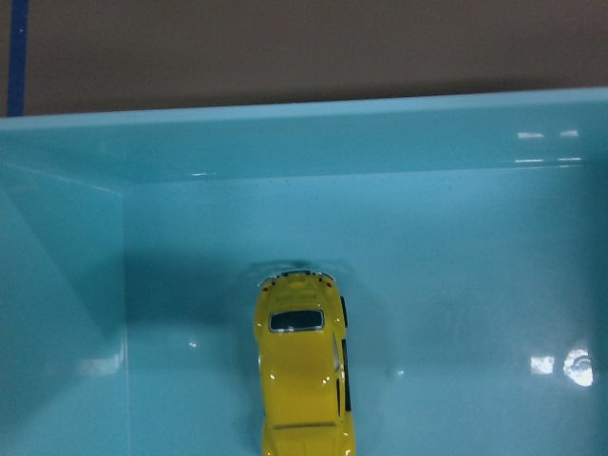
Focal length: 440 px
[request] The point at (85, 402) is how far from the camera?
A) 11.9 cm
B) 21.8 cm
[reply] B) 21.8 cm
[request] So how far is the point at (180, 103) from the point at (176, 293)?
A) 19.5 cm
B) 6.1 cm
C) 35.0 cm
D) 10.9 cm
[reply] D) 10.9 cm
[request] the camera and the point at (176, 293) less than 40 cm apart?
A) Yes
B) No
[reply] A) Yes
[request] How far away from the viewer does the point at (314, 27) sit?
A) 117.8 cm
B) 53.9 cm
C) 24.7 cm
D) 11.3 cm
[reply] C) 24.7 cm
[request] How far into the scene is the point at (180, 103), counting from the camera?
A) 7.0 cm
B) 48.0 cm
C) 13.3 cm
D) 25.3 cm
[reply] D) 25.3 cm
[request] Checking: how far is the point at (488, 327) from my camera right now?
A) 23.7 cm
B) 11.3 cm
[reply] A) 23.7 cm
